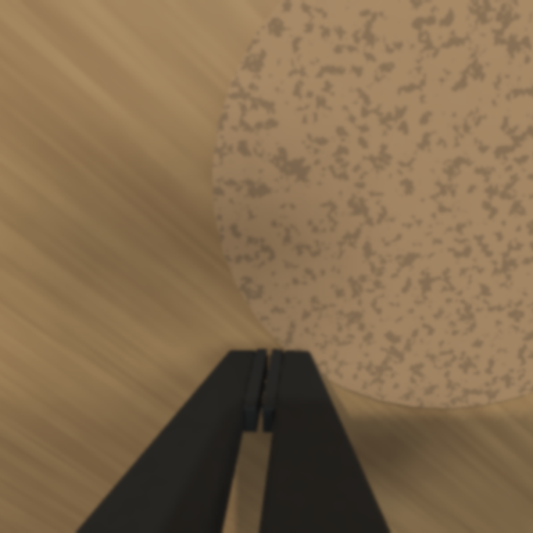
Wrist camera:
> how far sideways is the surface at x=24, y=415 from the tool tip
left: 6.2 centimetres
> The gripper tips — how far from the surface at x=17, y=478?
7.9 centimetres
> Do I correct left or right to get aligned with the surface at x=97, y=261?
left
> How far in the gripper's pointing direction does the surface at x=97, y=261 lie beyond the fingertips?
0.6 centimetres
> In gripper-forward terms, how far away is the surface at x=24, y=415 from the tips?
0.6 centimetres
